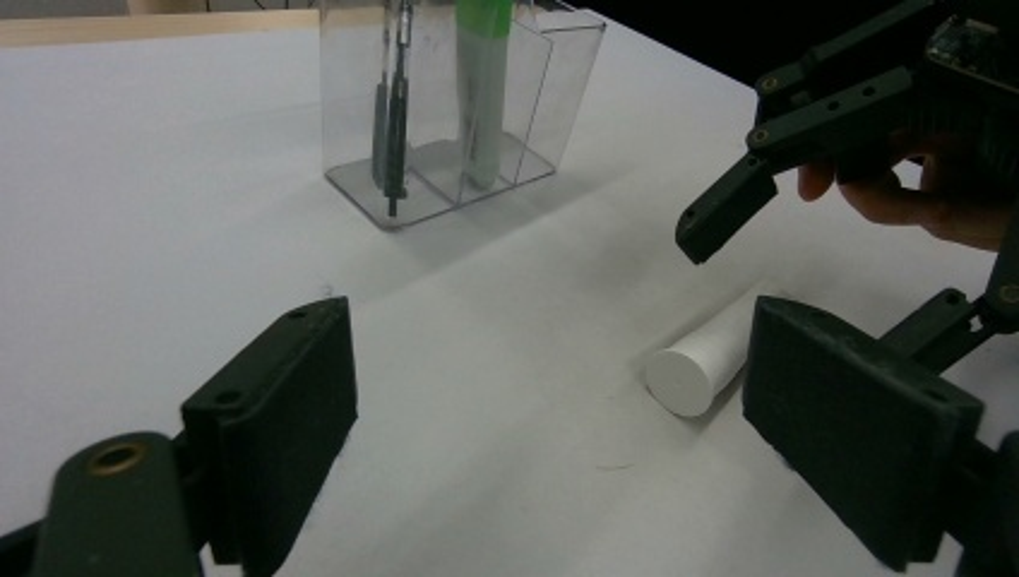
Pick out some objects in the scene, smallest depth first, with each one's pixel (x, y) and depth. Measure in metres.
white cylinder: [686, 376], 0.190 m
green marker: [481, 25], 0.201 m
clear plastic pen holder: [404, 145], 0.214 m
black pen: [395, 193], 0.231 m

